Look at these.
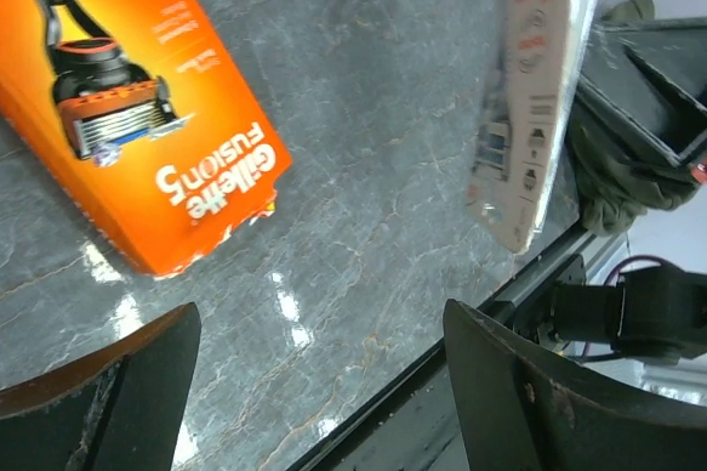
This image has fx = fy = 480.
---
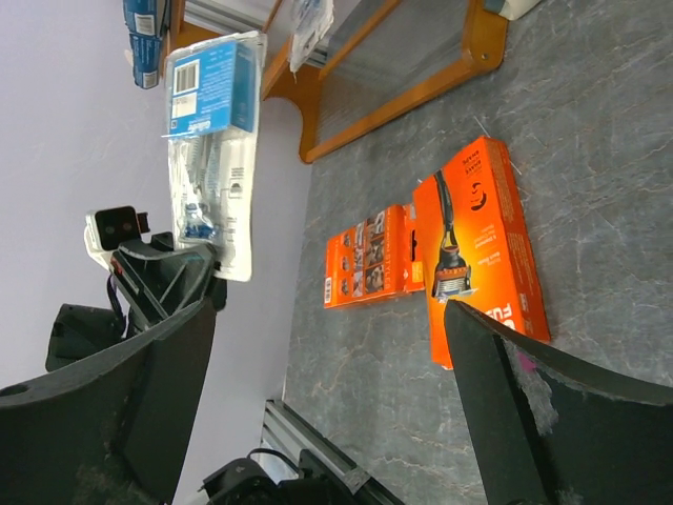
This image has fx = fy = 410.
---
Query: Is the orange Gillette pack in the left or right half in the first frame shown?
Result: left
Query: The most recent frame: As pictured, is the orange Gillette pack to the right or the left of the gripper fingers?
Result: right
